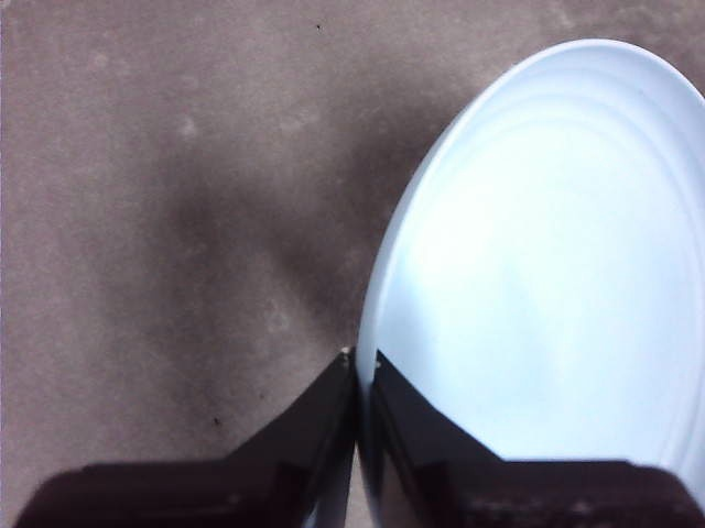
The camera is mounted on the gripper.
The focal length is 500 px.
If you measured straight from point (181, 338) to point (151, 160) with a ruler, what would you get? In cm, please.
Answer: 12.7 cm
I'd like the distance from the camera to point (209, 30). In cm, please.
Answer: 38.4 cm
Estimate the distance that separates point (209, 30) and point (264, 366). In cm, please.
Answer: 25.9 cm
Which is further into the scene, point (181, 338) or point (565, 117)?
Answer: Point (181, 338)
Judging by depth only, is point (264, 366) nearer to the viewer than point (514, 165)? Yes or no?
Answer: No
